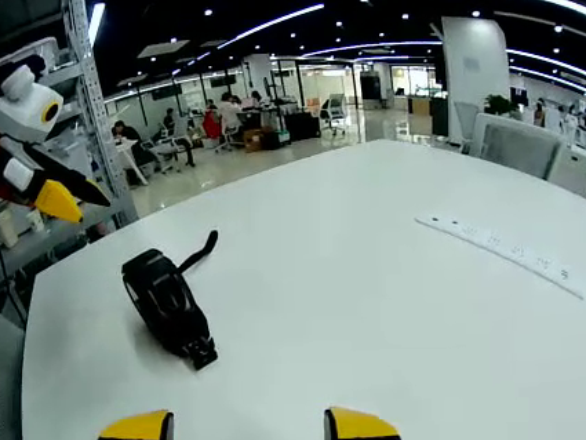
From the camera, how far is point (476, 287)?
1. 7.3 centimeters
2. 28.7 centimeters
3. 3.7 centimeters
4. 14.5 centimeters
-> 2. 28.7 centimeters
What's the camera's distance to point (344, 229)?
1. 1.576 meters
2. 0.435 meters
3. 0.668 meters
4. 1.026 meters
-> 2. 0.435 meters
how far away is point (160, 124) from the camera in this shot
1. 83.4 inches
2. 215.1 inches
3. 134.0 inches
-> 2. 215.1 inches
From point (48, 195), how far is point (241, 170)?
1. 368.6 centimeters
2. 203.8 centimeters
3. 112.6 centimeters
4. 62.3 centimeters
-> 1. 368.6 centimeters
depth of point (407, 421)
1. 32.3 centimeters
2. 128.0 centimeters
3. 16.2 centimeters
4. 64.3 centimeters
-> 3. 16.2 centimeters
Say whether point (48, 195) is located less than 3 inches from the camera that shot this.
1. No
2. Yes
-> 1. No
